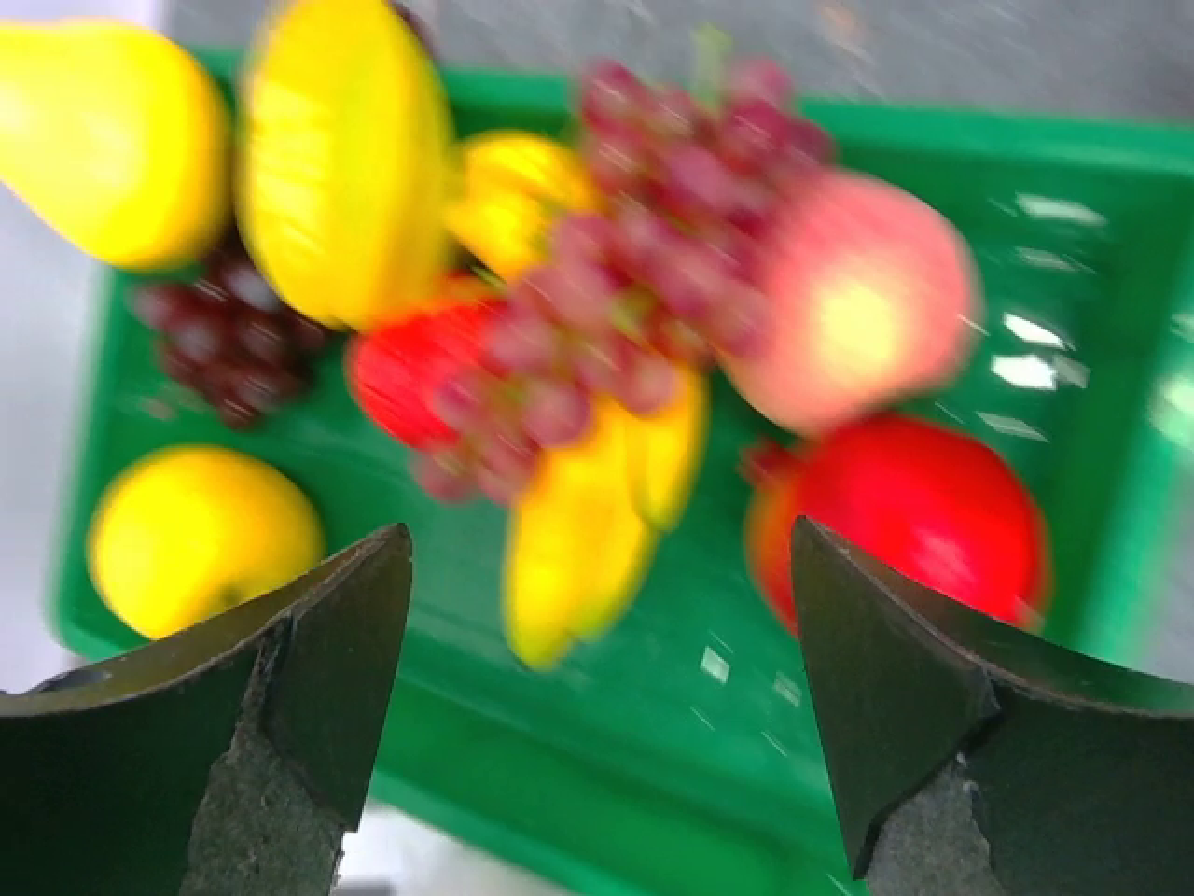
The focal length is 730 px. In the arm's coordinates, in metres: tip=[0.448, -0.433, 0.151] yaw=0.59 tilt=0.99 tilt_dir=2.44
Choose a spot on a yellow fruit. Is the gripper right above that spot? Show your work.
Yellow fruit: pixel (200, 527)
Where the gripper would land: (738, 518)
Gap right in the image ≈ -0.186 m
Gap up in the image ≈ -0.002 m
Image right, in the arm's axes = (cos(yaw), sin(yaw)) = (cos(0.59), sin(0.59)) = (0.831, 0.556)
Image up, in the arm's axes = (-sin(yaw), cos(yaw)) = (-0.556, 0.831)
Move = gap right × image right + gap up × image up = -0.186 × (0.831, 0.556) + (-0.002) × (-0.556, 0.831) = (-0.153, -0.105) m
Target = tip + move = (0.448, -0.433) + (-0.153, -0.105) = (0.295, -0.538) m
Length of the move = √((-0.153)² + (-0.105)²) = 0.186 m
Lined up (within 0.02 m)? 0.186 ≥ 0.02, so no
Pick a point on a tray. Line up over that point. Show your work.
Tray: pixel (657, 766)
Where the gripper would land: (738, 518)
Gap right in the image ≈ -0.033 m
Gap up in the image ≈ -0.094 m
Image right, in the arm's axes = (cos(yaw), sin(yaw)) = (cos(0.59), sin(0.59)) = (0.831, 0.556)
Image up, in the arm's axes = (-sin(yaw), cos(yaw)) = (-0.556, 0.831)
Move = gap right × image right + gap up × image up = -0.033 × (0.831, 0.556) + (-0.094) × (-0.556, 0.831) = (0.025, -0.096) m
Target = tip + move = (0.448, -0.433) + (0.025, -0.096) = (0.473, -0.529) m
Length of the move = √(0.025² + (-0.096)²) = 0.099 m
Already lined up (within 0.02 m)? 0.099 ≥ 0.02, so no
